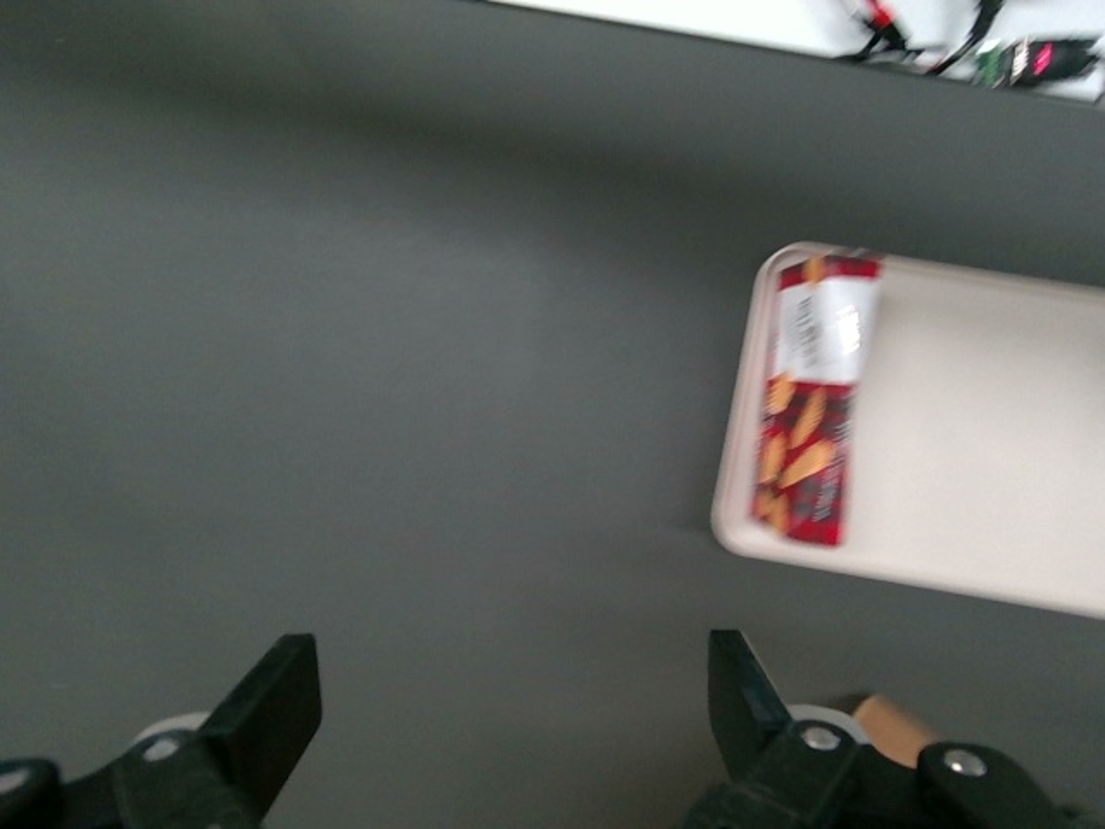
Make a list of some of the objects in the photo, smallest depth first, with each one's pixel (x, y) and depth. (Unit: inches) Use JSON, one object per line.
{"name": "red snack bar", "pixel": [824, 308], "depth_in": 18.4}
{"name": "white tray", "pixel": [978, 465], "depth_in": 22.3}

